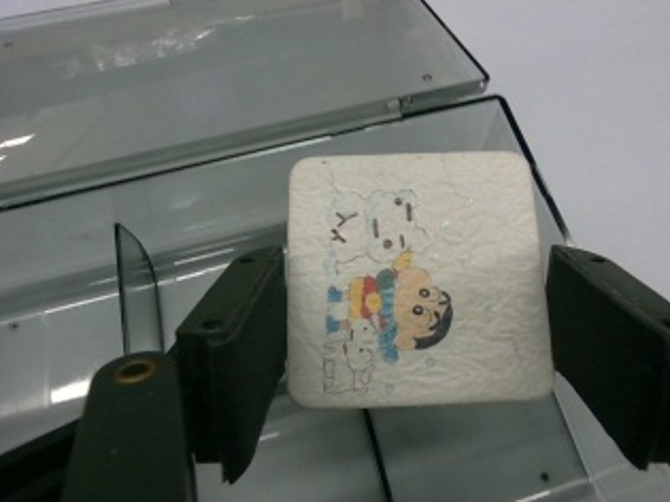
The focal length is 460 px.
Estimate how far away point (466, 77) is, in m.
0.145
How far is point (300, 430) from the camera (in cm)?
14.2
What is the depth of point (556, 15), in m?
0.220
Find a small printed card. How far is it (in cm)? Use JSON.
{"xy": [417, 307], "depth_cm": 9.1}
